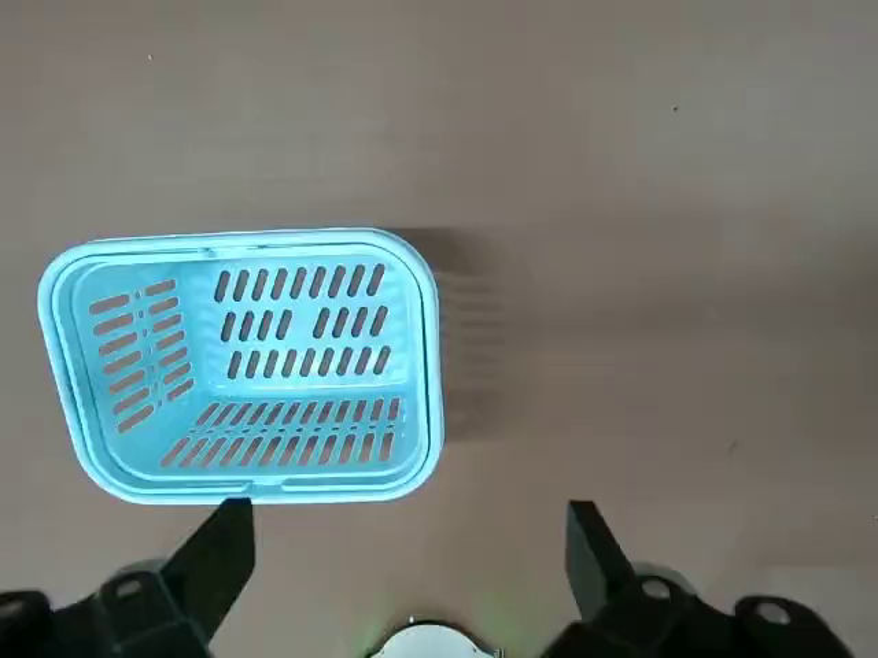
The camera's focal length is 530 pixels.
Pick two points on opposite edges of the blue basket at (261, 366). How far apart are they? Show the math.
Real span ≈ 32.1 cm
Opposite edges: (57, 377), (438, 360)
Span in the image = √((438 - 57)² + (377 - 360)²) = 381 px
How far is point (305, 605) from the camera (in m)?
0.725
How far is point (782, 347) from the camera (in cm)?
60.3
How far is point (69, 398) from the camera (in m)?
0.449
